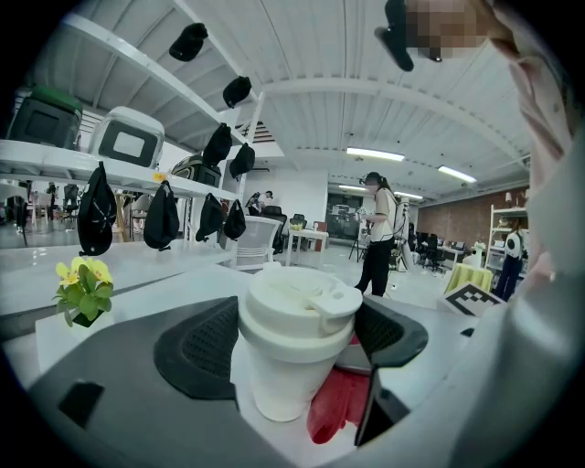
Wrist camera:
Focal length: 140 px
the point at column 348, row 153 distance to camera (m): 2.55
measured depth of the point at column 411, row 158 (m): 2.64
closer to viewer the point at column 228, row 239 vs the point at column 333, row 120: point at column 228, row 239
